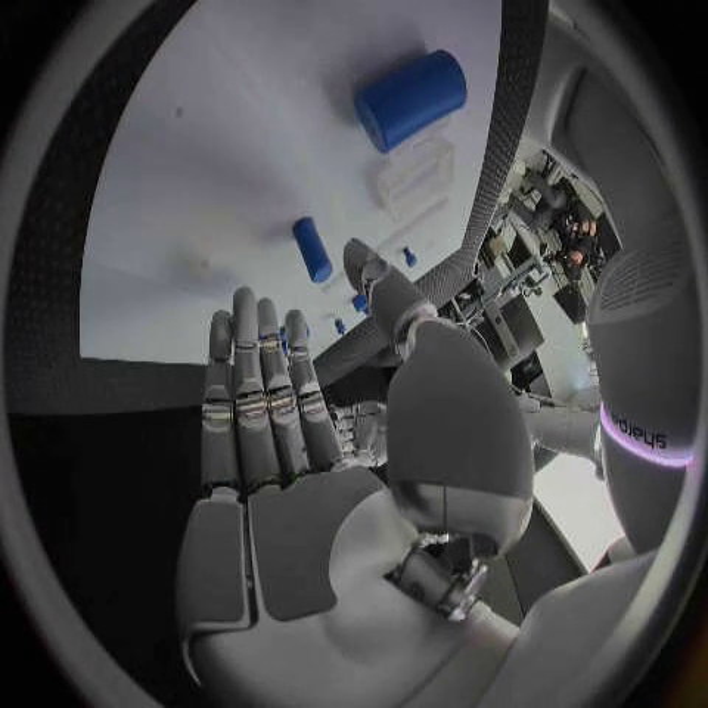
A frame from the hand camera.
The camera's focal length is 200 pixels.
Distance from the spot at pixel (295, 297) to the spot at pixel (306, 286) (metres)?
about 0.016 metres

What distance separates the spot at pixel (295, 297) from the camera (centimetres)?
about 21.2 centimetres

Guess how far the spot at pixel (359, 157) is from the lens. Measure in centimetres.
about 11.2 centimetres

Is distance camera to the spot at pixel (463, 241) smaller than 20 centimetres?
no

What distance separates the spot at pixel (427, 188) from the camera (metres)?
about 0.161 metres

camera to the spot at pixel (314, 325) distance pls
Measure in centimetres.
about 29.9 centimetres

